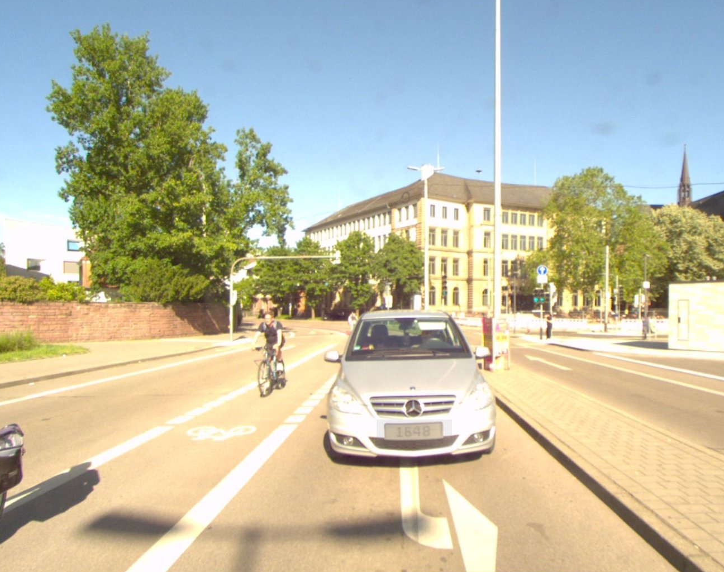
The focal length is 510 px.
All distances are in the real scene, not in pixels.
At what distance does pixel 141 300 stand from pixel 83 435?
27639 millimetres

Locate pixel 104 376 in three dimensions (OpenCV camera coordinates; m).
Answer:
(-7.59, 2.72, 15.51)

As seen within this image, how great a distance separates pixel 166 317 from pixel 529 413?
30152 mm

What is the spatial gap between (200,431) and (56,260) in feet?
285

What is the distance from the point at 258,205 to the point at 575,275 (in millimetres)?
42603

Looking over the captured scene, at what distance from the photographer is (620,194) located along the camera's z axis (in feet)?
208

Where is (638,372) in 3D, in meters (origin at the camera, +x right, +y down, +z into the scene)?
(7.77, 2.42, 13.61)

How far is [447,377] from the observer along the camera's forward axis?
541 centimetres

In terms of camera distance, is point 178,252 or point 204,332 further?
point 204,332

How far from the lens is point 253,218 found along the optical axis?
3841cm

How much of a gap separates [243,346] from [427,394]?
24750 mm

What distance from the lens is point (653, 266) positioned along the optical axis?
200ft

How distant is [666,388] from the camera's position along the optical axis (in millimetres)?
10572

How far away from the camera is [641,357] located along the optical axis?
18.2 metres

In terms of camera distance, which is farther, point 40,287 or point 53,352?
point 40,287

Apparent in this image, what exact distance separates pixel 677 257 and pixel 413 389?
70691 millimetres

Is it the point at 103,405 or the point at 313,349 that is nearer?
the point at 103,405

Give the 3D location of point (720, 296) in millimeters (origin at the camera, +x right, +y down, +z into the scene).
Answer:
(13960, 429, 18788)

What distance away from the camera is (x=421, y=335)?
623cm

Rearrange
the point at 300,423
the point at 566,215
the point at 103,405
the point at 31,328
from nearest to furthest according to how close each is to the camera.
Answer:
1. the point at 300,423
2. the point at 103,405
3. the point at 31,328
4. the point at 566,215

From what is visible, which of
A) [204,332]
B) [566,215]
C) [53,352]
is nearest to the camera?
[53,352]

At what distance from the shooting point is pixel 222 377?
14218 millimetres

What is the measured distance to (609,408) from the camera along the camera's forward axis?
26.6ft
